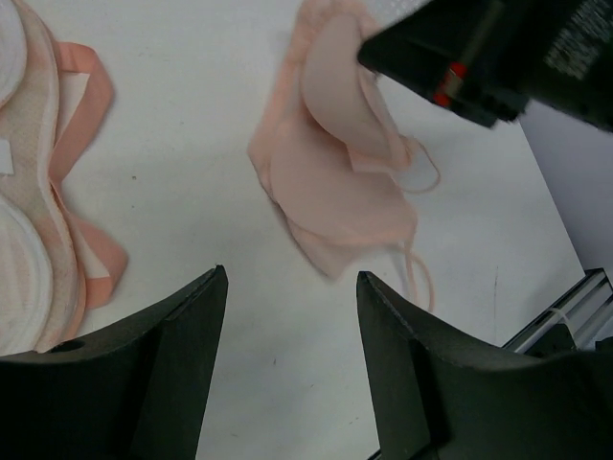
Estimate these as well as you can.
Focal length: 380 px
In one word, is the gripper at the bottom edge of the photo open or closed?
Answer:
Open
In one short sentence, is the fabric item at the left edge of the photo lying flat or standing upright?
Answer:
The fabric item is lying flat on the white surface.
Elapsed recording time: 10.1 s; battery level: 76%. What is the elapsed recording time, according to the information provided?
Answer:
10.1 s
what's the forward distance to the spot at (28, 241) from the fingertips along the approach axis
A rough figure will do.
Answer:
~5 cm
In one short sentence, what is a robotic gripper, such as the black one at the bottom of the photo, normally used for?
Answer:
It is normally used for grasping and holding objects.
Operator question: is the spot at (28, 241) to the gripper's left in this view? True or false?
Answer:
true
